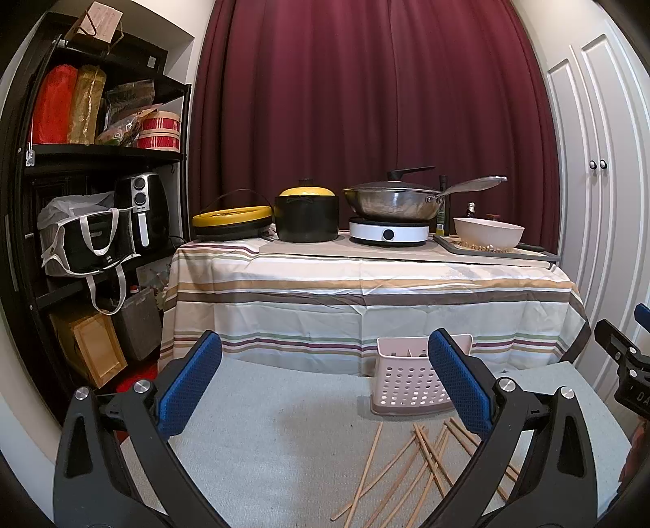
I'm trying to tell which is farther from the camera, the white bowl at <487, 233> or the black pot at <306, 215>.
The black pot

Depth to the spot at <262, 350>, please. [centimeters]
68.9cm

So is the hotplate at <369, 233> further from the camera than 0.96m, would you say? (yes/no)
No

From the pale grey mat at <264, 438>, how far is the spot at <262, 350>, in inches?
13.8in

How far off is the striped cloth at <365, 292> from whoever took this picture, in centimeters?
58.5cm

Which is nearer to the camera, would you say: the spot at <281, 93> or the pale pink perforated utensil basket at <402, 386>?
The pale pink perforated utensil basket at <402, 386>

